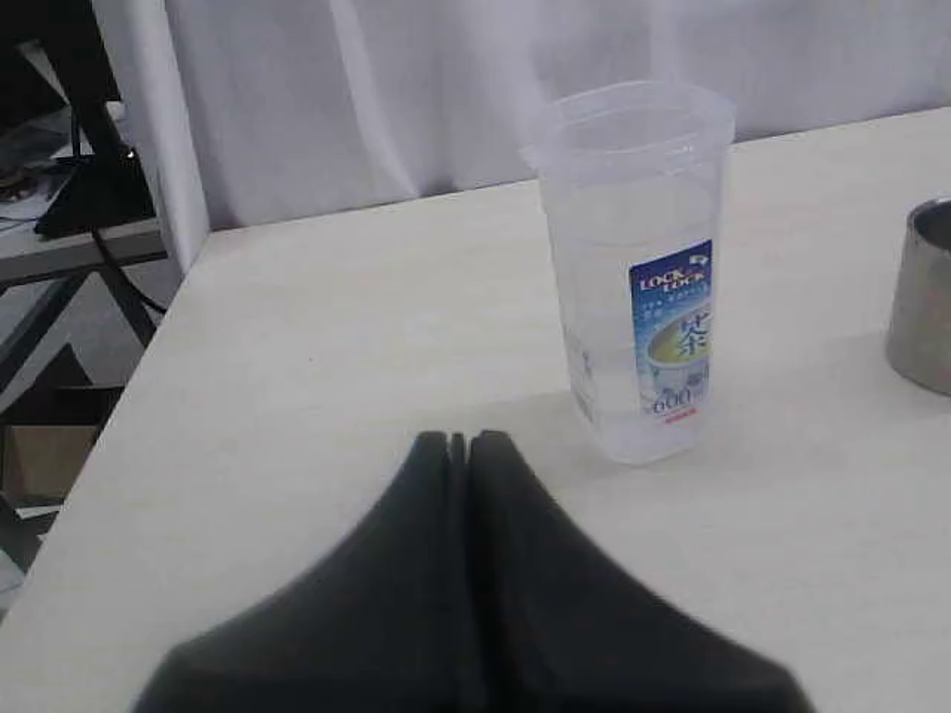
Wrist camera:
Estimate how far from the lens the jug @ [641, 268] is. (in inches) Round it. 12 inches
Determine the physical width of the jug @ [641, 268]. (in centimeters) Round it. 7 centimeters
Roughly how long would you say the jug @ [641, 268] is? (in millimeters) 176 millimeters
